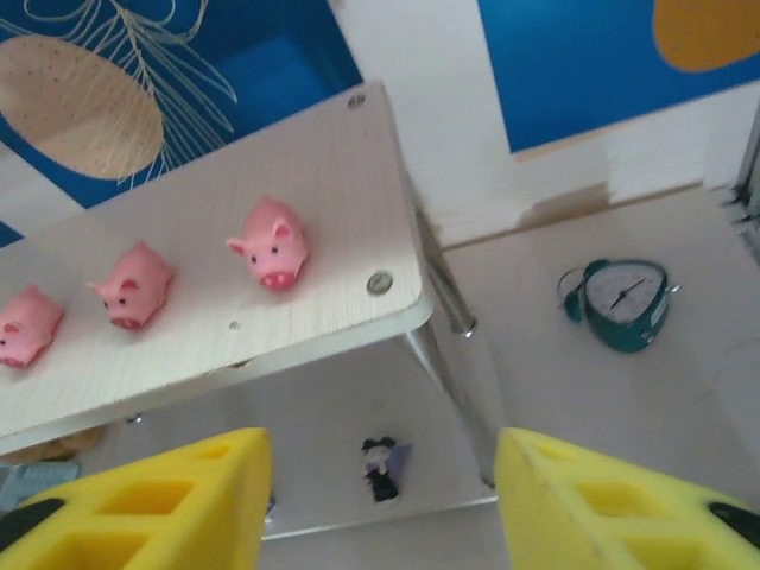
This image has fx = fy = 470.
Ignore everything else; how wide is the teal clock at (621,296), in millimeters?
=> 95 mm.
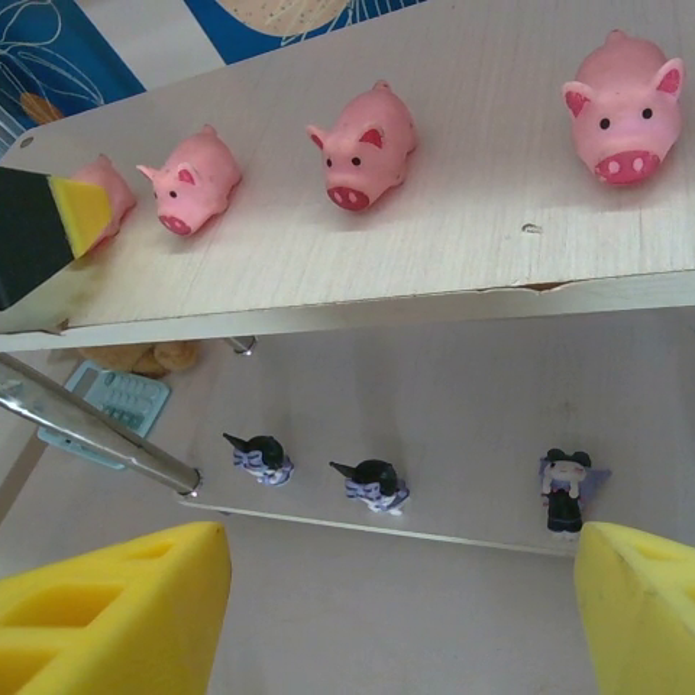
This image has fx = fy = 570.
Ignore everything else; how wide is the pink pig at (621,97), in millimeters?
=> 35 mm.
